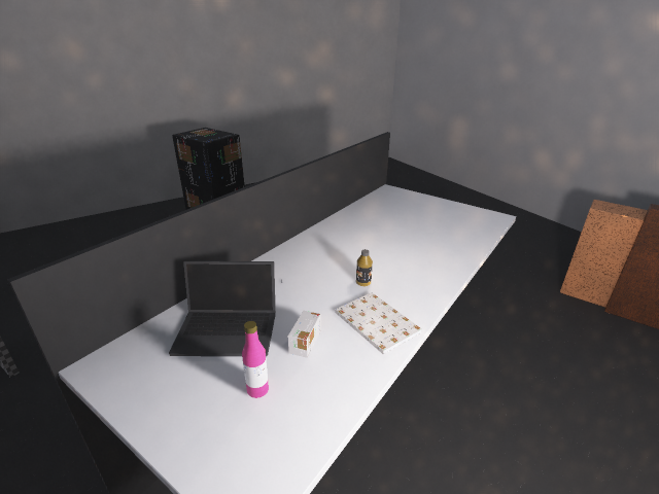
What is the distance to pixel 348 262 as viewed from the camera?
168.3 centimetres

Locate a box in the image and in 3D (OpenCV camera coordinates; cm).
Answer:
(305, 333), at (-7.3, 26.1, 119.1)

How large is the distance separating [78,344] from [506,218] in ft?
6.375

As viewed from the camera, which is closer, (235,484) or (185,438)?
(235,484)

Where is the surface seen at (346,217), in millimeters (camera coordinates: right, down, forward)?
(89, -153, 2073)

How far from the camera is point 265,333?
1278 mm

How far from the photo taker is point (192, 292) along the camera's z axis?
1353 millimetres

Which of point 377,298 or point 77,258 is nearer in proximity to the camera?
point 77,258

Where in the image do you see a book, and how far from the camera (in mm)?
[378,322], 1326 mm

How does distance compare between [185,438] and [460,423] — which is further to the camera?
[460,423]

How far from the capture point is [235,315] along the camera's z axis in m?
1.357

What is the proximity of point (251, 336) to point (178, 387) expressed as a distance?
0.306m

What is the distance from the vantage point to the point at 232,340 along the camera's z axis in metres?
1.253

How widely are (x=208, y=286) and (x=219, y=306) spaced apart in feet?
0.260

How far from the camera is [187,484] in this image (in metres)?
0.875

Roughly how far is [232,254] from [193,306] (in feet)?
0.951

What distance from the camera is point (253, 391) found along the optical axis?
106.4 cm

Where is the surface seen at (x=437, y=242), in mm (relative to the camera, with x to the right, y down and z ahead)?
(500, -22, 1847)

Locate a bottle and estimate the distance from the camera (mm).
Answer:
[363, 269], 1496 mm

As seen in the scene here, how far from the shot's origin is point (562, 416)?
1.897 m
